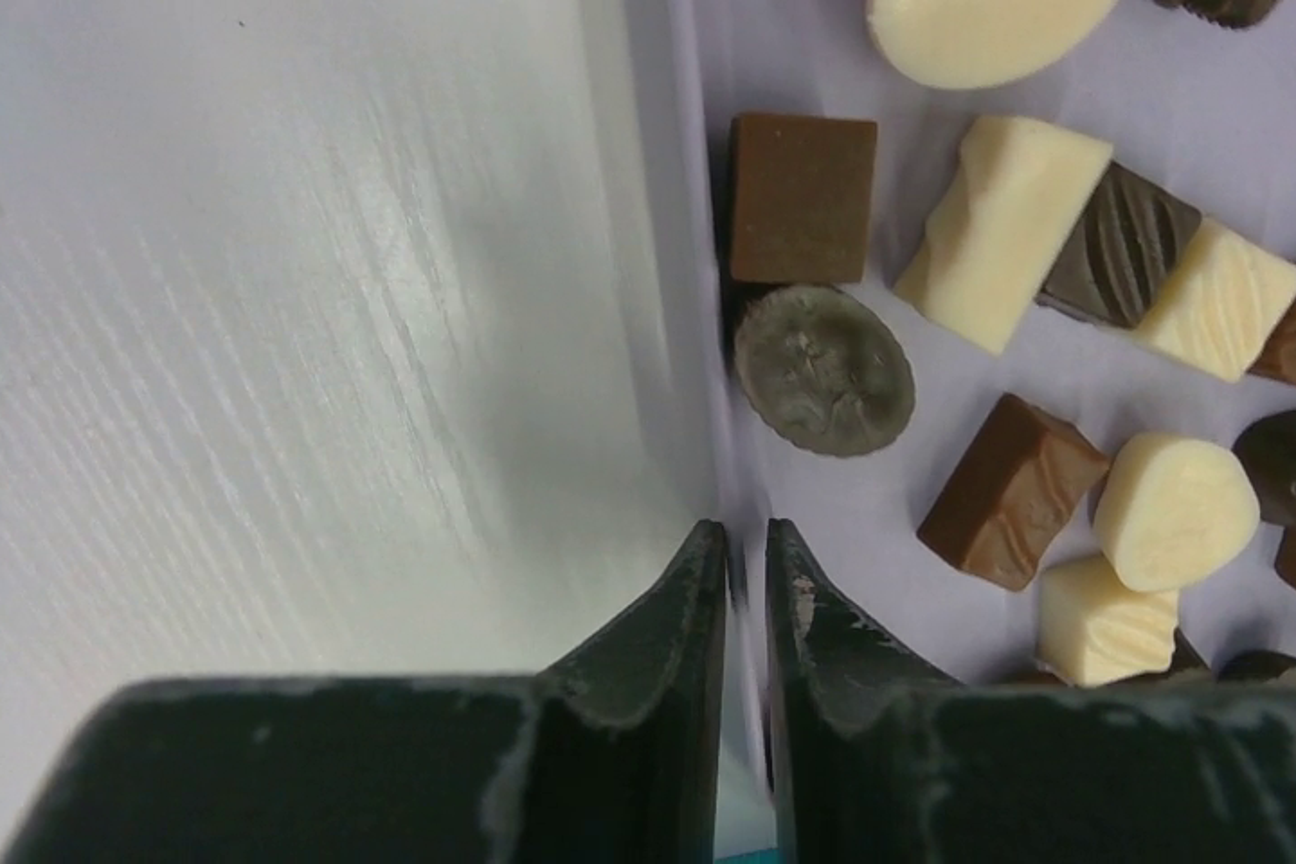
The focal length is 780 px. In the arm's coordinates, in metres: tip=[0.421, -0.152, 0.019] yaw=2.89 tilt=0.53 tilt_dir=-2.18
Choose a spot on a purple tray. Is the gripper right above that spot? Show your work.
Purple tray: at (1223, 108)
Where the gripper would land: (745, 531)
Error right in the image ≈ 0.085 m
Error up in the image ≈ 0.075 m
Image right, in the arm's axes = (cos(yaw), sin(yaw)) = (cos(2.89), sin(2.89)) = (-0.969, 0.249)
Image up, in the arm's axes = (-sin(yaw), cos(yaw)) = (-0.249, -0.969)
Move = error right * image right + error up * image up = 0.085 * (-0.969, 0.249) + 0.075 * (-0.249, -0.969) = (-0.101, -0.052) m
Goal = tip + move = (0.421, -0.152) + (-0.101, -0.052) = (0.320, -0.204) m
Distance to move = sqrt((-0.101)^2 + (-0.052)^2) = 0.114 m
Lined up (within 0.02 m)? 0.114 >= 0.02, so no
